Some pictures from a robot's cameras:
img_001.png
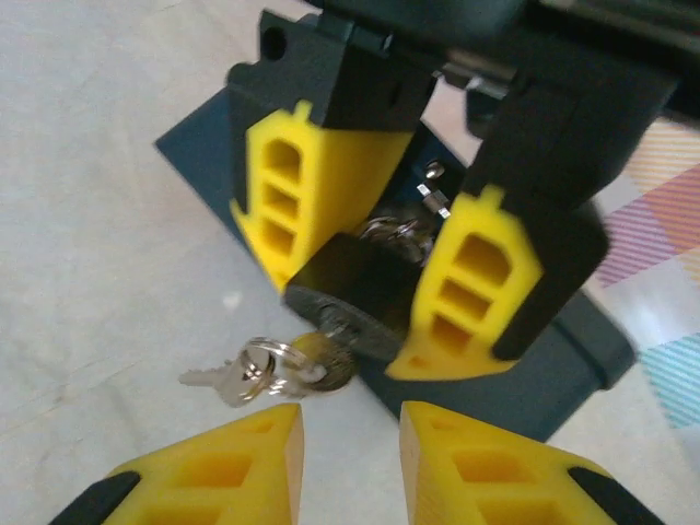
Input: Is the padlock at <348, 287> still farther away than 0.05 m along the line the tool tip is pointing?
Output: No
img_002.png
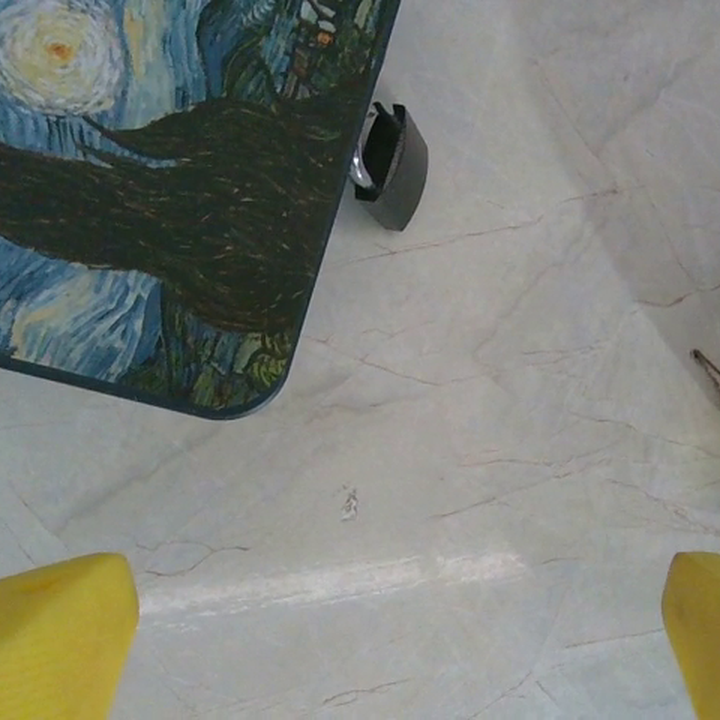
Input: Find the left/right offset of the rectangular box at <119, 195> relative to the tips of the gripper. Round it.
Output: 0.06 m left
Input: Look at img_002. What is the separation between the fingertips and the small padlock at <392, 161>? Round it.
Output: 0.13 m
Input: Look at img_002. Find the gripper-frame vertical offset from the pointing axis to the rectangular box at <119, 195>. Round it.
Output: 0.05 m up
